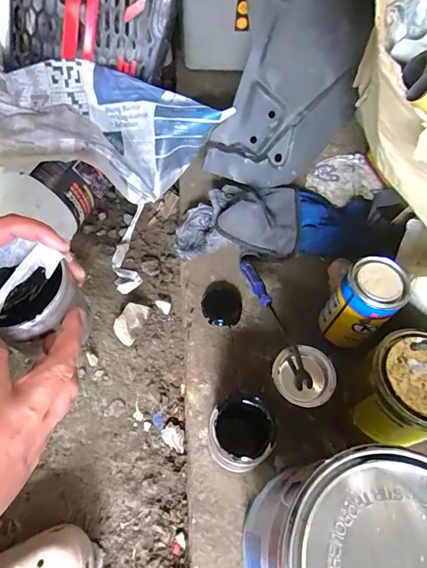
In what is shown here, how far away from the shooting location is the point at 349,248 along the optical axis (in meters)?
0.61

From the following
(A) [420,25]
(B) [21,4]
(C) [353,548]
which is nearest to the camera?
(C) [353,548]

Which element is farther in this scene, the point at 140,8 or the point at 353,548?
the point at 140,8

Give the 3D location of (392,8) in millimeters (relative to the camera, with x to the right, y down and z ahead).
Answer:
(172, -265, 371)

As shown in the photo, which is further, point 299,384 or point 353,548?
point 299,384

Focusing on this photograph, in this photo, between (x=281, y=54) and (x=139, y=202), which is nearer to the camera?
(x=281, y=54)

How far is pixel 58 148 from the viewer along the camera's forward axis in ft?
1.95

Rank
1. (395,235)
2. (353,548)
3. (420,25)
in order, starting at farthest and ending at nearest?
1. (395,235)
2. (420,25)
3. (353,548)

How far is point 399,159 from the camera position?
39.7 cm

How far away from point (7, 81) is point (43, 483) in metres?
0.62

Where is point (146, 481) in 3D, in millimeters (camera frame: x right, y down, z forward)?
(-86, 255, 508)

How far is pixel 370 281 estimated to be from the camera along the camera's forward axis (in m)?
0.46

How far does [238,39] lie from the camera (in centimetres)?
80.1

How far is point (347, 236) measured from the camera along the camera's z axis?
61.9 centimetres

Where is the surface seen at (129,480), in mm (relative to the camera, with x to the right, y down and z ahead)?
(-110, 255, 512)

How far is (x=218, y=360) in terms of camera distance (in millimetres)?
538

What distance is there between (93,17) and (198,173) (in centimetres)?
33.3

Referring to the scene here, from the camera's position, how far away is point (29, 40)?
26.82 inches

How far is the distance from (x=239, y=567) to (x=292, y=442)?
0.14m

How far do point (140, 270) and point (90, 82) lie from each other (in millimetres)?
348

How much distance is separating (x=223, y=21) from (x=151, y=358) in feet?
2.22

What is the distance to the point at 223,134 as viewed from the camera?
658mm

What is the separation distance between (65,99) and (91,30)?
137 millimetres
